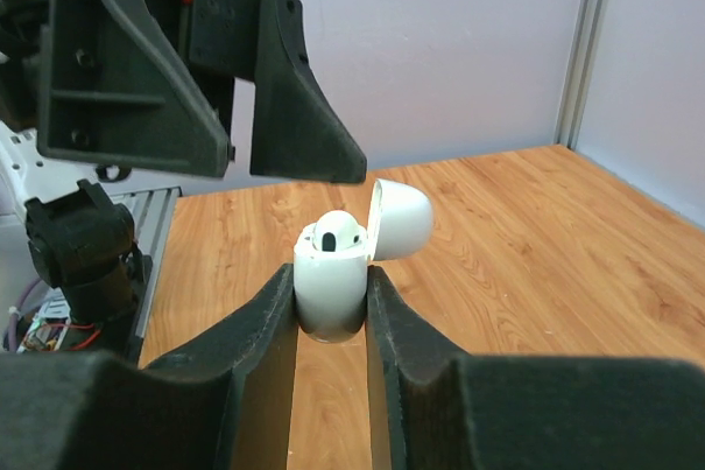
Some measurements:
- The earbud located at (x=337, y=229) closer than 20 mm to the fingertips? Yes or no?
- No.
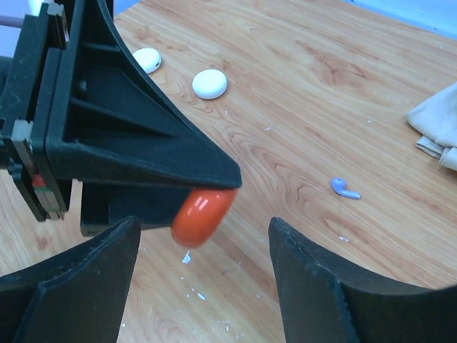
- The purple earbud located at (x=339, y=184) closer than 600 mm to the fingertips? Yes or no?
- Yes.
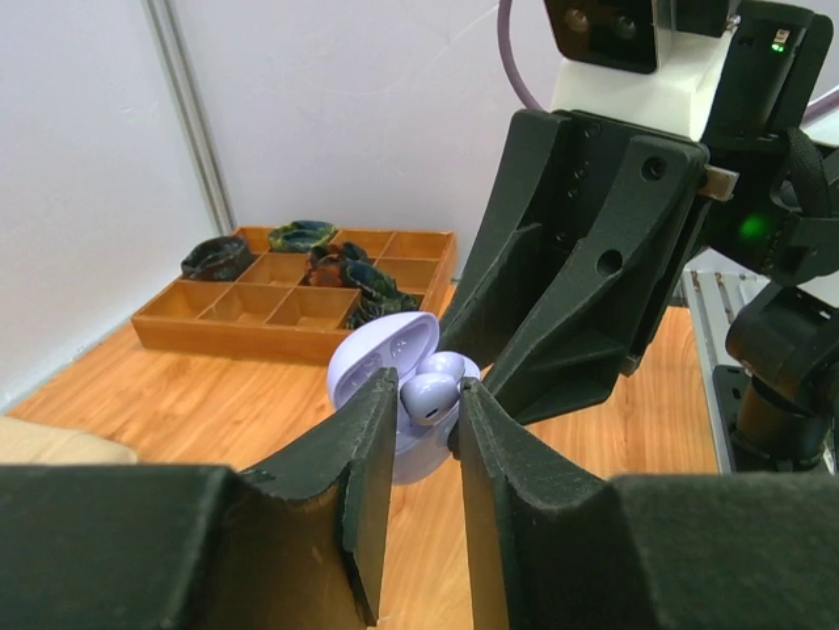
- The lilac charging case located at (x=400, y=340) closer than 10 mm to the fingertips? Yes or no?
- No.
